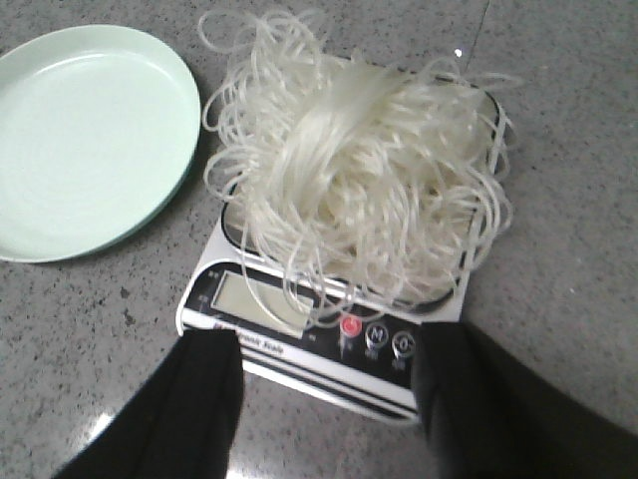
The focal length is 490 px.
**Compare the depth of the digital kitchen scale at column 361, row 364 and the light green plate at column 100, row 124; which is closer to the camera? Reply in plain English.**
That would be the digital kitchen scale.

